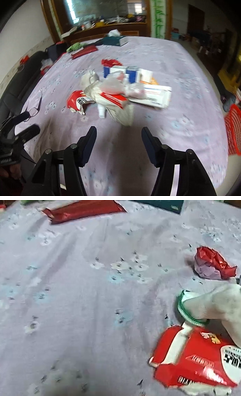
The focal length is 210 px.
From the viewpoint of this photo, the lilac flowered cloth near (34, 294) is 0.267 metres away.
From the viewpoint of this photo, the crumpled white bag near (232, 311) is 0.177 metres away.
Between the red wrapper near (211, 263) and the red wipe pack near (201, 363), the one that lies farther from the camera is the red wrapper.
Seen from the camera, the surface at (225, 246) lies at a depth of 0.406 metres.
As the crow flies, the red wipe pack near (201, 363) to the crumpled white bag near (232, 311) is 0.057 metres.
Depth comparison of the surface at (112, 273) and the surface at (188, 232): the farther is the surface at (188, 232).
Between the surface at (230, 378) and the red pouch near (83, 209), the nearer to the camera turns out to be the surface at (230, 378).
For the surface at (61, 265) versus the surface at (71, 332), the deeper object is the surface at (61, 265).
